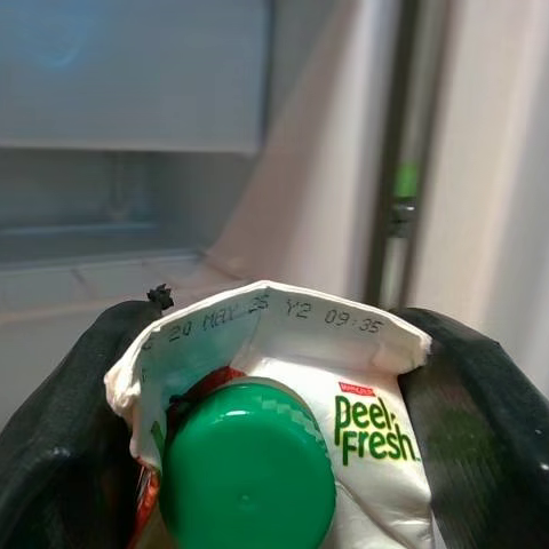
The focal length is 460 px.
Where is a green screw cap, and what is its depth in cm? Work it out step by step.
Position in the image: (268, 447)
Opposite edges: (164, 463), (331, 463)
Size in pixels = 331 - 164 = 167 px
Actual size ≈ 2.4 cm
Depth = focal length · actual size / size in pixels = 460 · 2.4 / 167 = 6.6 cm
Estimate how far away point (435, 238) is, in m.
0.240
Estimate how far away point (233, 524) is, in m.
0.065
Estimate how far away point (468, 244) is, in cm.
21.7
